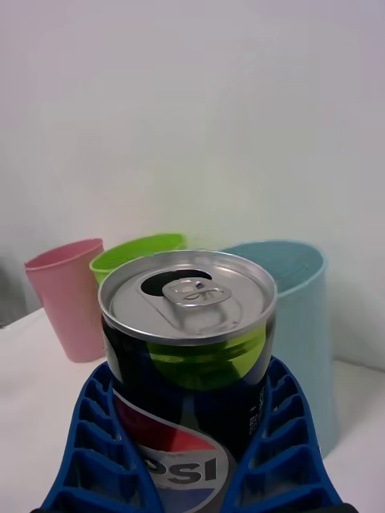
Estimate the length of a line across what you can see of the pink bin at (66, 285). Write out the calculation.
Real size ~ 22.8 cm
Edges: (63, 348), (64, 245)
Apparent size = sqrt((64 - 63)**2 + (348 - 245)**2) = 103 px
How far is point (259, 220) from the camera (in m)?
0.478
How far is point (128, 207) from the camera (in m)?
0.681
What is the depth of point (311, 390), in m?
0.312
